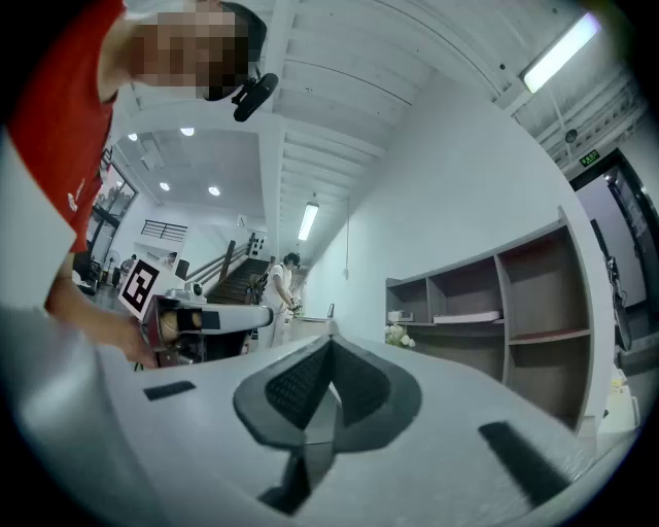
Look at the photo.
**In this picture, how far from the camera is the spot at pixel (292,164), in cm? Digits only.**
191

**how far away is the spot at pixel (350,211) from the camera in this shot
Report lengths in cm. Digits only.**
222

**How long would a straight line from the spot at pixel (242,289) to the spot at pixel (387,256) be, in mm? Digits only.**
4180

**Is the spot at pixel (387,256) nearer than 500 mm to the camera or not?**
nope

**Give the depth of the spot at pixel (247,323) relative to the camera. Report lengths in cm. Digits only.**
15

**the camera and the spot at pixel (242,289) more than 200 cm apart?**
yep

